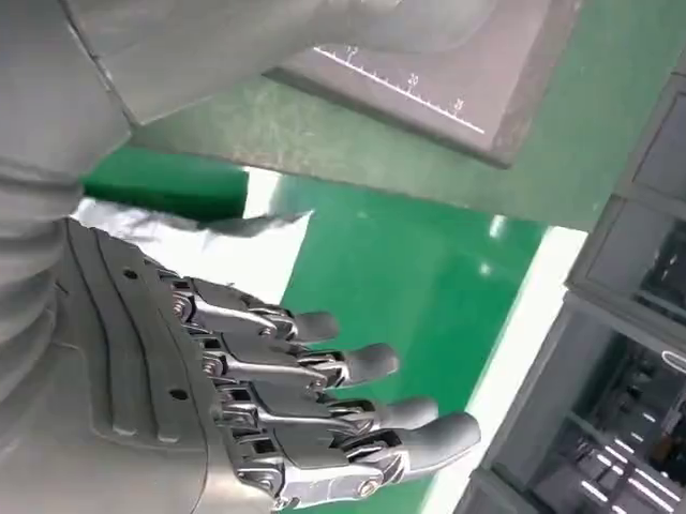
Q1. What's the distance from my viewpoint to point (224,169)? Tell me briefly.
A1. Roughly 27.4 cm from the viewpoint.

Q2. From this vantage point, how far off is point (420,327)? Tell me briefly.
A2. 52.5 cm.

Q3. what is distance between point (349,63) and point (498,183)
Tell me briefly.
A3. roughly 24.0 cm

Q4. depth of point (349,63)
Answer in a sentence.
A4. The camera is 23.3 cm from point (349,63).

